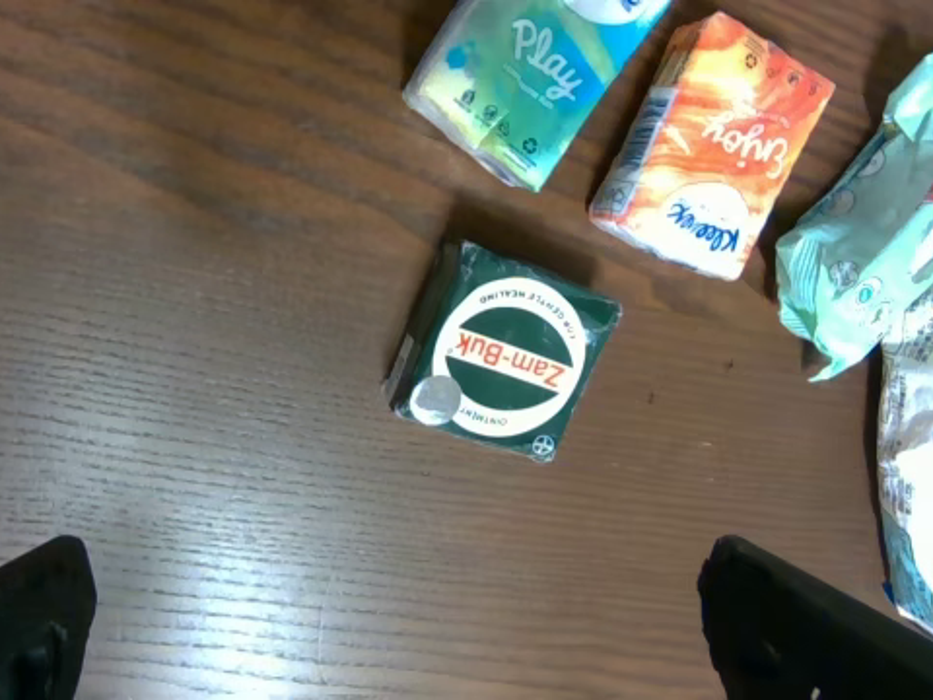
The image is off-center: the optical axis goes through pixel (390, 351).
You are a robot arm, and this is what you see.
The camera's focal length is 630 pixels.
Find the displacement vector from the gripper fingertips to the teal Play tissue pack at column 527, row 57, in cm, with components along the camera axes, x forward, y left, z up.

(8.6, -4.0, 11.8)

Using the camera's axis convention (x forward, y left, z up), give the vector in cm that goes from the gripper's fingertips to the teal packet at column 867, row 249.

(12.6, -17.0, 7.0)

